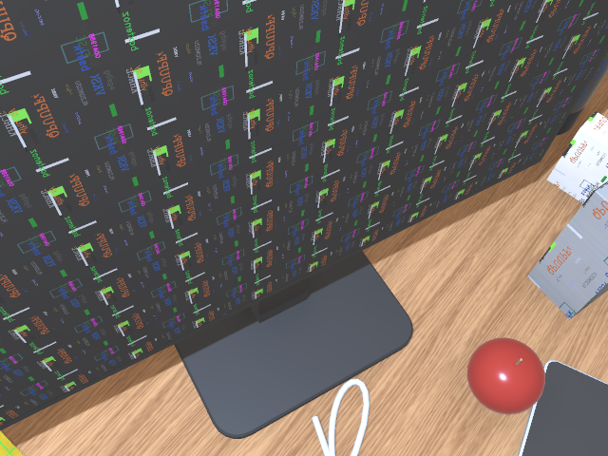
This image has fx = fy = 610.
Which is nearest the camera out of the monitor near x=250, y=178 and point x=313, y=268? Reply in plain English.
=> The nearer one is the monitor near x=250, y=178.
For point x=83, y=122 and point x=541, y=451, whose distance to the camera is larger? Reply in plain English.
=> Point x=541, y=451.
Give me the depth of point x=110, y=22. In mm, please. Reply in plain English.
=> Somewhere near 247 mm.
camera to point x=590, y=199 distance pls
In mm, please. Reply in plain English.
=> Depth: 538 mm.
